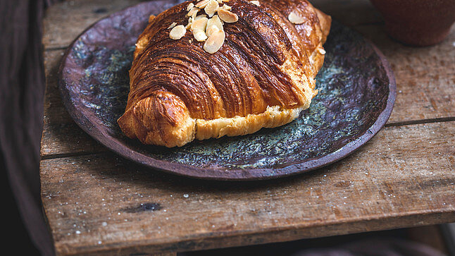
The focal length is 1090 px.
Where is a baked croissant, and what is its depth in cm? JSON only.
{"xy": [224, 68], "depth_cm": 64.7}
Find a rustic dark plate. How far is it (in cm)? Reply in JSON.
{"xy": [238, 155], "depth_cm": 64.2}
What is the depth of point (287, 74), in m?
0.656
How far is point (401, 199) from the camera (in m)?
0.624
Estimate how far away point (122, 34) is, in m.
0.744
